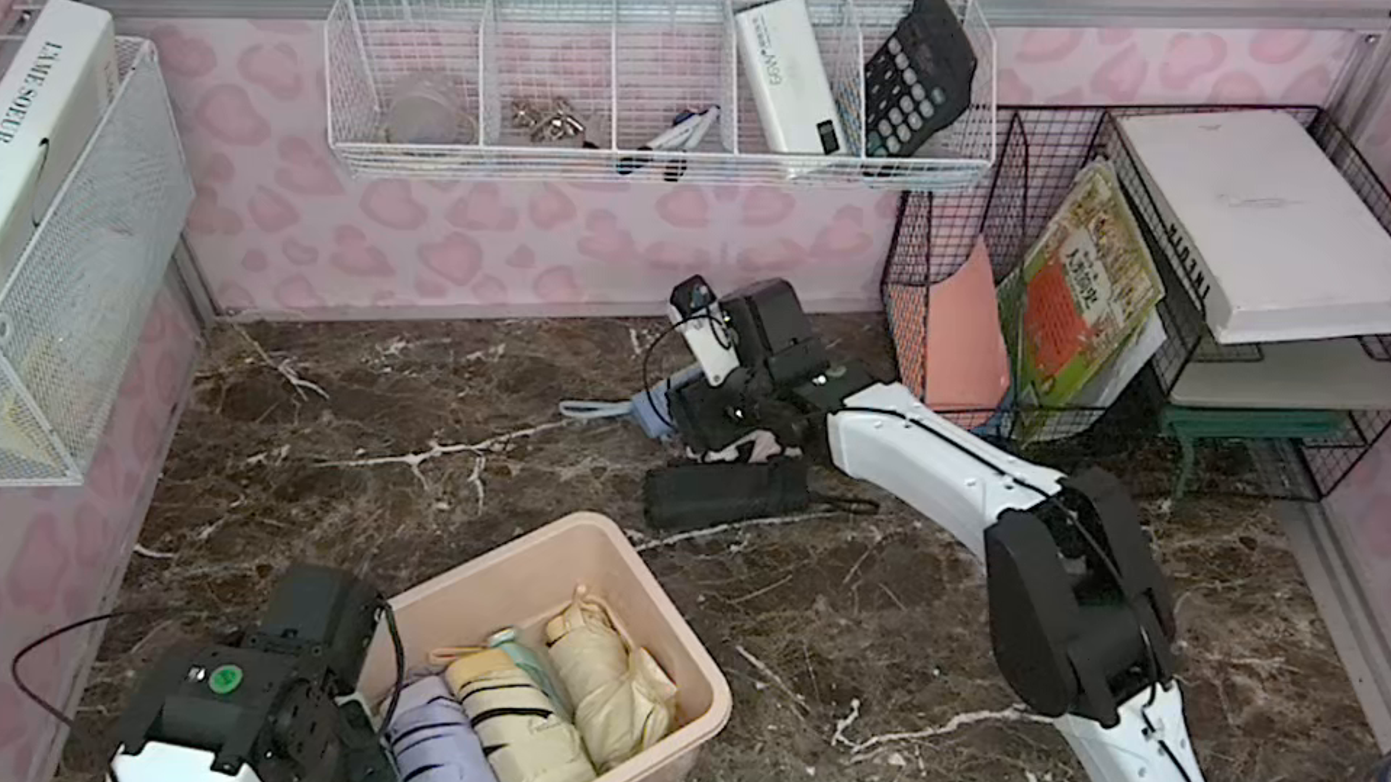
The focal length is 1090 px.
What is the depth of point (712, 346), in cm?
94.3
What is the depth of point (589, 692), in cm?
88.4
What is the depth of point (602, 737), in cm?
84.9
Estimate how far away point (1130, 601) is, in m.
0.642
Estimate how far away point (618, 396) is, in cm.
115.0
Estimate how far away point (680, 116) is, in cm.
101.2
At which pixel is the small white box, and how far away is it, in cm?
(799, 106), 94.1 cm
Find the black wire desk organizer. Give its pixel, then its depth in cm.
(1288, 418), 99.2 cm
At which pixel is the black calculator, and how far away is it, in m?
(921, 74), 0.931 m
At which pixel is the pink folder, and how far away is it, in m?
(969, 340), 1.142 m
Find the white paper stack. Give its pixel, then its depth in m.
(1271, 227), 0.959 m
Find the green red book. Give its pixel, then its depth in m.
(1084, 295), 1.041 m
